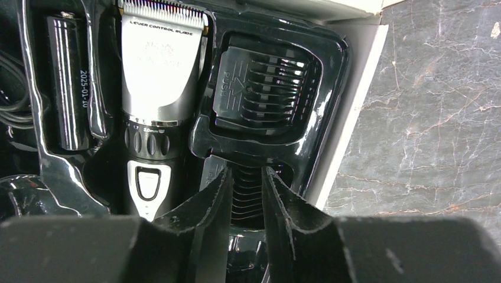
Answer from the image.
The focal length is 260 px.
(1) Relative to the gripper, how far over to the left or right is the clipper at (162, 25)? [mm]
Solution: 41 mm left
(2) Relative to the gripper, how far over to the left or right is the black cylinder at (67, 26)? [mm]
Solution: 78 mm left
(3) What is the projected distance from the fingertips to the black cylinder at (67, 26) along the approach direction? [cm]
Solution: 2.7 cm
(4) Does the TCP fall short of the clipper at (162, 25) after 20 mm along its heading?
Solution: Yes
